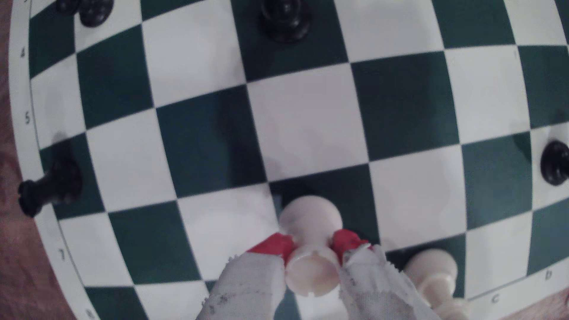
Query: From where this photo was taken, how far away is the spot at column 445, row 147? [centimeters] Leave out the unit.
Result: 12.3
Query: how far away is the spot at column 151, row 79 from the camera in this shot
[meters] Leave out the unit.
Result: 0.122
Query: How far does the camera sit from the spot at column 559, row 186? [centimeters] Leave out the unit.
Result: 12.4
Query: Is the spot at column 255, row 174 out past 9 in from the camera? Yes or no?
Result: no
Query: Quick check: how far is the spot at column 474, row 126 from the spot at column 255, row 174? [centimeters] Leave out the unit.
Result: 8.3
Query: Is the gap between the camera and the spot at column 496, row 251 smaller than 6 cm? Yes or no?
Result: no
